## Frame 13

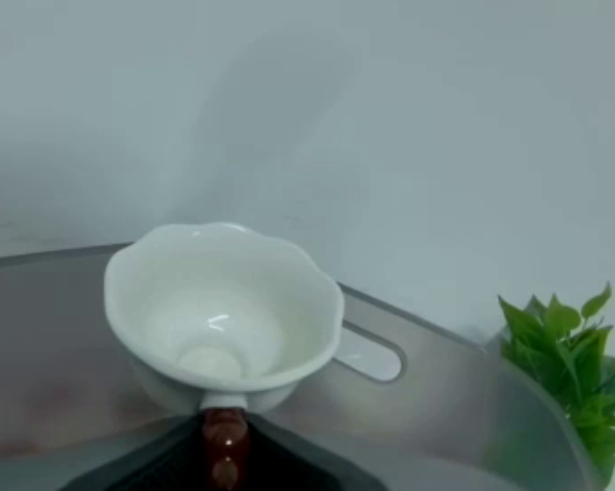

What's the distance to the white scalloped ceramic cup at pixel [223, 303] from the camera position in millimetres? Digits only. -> 135
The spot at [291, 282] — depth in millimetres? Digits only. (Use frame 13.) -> 142
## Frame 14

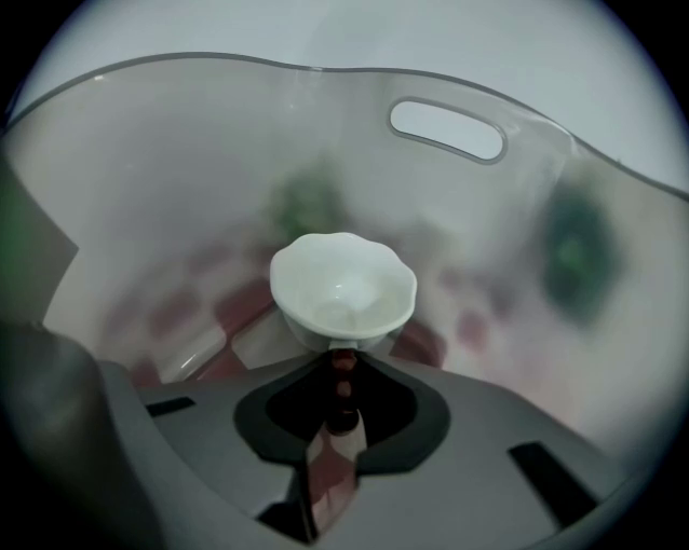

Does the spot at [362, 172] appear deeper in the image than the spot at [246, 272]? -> no
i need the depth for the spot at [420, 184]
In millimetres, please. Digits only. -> 109
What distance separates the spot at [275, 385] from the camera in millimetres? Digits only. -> 63
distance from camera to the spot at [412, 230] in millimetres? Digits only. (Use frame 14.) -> 137
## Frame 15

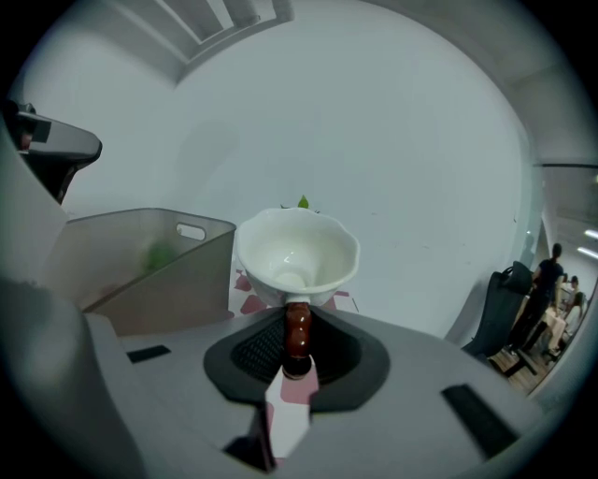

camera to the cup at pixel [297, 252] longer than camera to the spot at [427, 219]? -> no
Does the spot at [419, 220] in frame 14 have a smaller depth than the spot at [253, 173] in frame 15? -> yes
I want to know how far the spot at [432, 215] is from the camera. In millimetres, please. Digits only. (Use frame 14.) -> 119
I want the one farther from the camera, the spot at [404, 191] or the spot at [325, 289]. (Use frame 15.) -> spot at [404, 191]
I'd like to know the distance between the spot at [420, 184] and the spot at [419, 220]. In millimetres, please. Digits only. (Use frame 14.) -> 31
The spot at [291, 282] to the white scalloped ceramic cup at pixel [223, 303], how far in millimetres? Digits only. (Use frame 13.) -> 38
